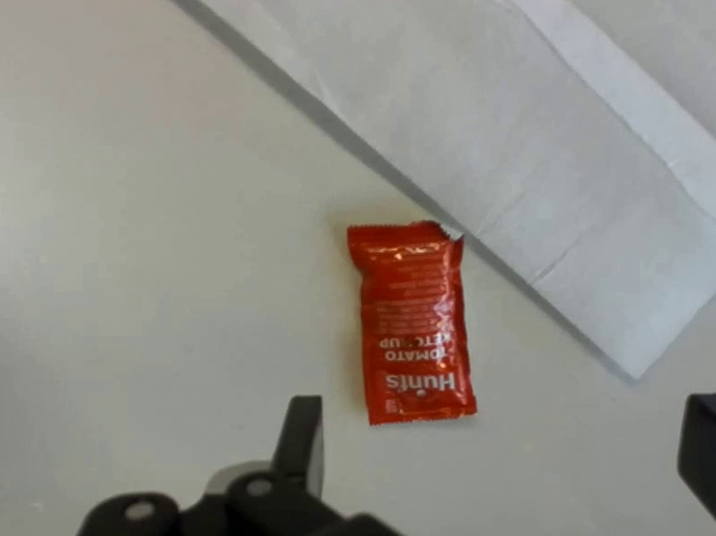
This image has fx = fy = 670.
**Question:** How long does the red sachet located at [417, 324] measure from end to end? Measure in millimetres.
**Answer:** 67

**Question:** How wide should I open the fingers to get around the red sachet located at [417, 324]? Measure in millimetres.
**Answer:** 34

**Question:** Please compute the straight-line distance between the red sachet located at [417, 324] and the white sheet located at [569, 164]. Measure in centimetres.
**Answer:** 7.0

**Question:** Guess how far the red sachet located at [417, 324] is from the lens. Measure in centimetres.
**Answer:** 22.2

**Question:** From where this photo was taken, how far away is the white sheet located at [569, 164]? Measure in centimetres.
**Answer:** 21.4

